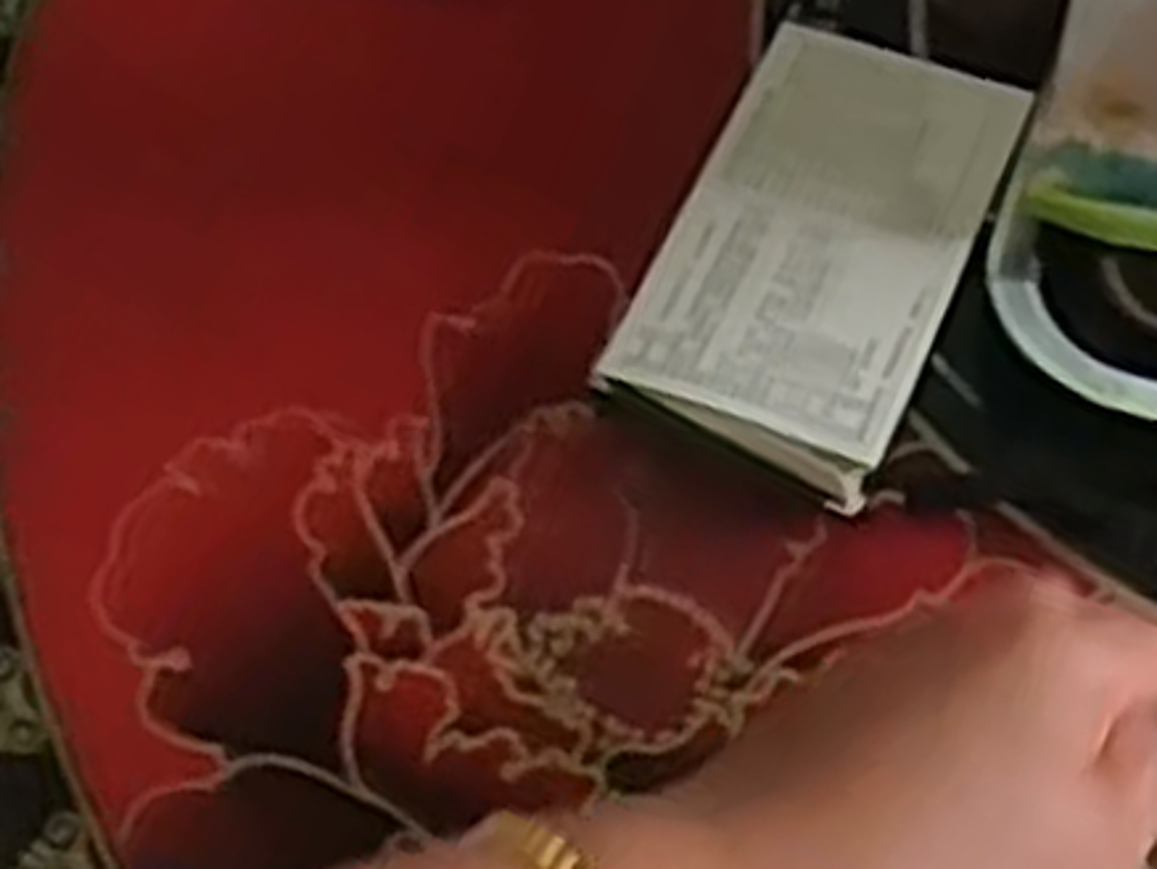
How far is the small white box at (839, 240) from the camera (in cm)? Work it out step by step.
Edges: (925, 60), (729, 444)
Actual size ≈ 10.6 cm
Size in pixels = √((925 − 729)² + (444 − 60)²) = 431 px
Focal length ≈ 2020 px
Depth = focal length × actual size / size in pixels = 2020 × 10.6 / 431 = 49.7 cm
